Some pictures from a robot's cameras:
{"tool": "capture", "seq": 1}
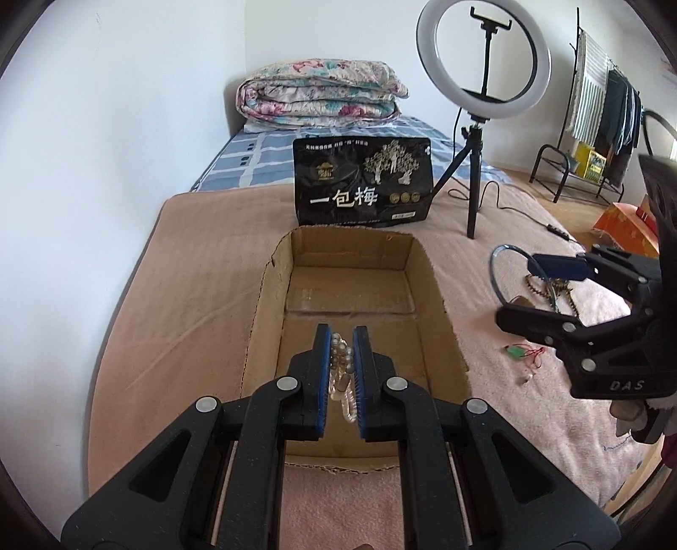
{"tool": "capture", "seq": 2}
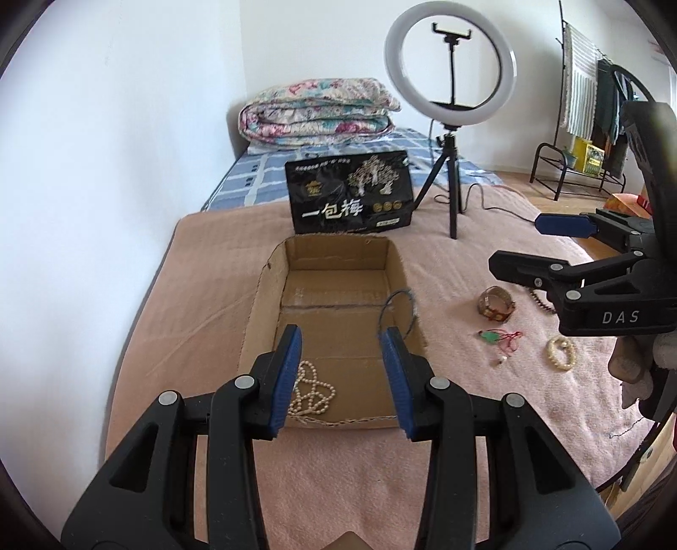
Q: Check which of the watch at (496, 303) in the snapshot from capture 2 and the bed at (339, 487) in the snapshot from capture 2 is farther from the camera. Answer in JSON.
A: {"answer": "watch"}
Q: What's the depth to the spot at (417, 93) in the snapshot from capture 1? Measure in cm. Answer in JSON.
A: {"answer_cm": 135}
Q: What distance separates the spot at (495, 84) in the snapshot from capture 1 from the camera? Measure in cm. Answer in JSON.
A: {"answer_cm": 128}
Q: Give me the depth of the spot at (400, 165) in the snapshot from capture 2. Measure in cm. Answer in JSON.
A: {"answer_cm": 46}
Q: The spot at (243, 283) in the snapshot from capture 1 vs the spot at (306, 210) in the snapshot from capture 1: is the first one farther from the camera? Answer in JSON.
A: {"answer": false}
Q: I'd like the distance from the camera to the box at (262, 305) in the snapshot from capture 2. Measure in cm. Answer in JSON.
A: {"answer_cm": 30}
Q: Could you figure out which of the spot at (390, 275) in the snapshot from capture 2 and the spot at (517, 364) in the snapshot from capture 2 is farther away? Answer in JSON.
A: {"answer": "spot at (390, 275) in the snapshot from capture 2"}
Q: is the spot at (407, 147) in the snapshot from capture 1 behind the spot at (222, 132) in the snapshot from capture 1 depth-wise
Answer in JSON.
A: {"answer": false}
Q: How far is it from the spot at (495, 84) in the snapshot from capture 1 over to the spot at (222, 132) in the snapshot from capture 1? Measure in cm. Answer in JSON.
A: {"answer_cm": 182}
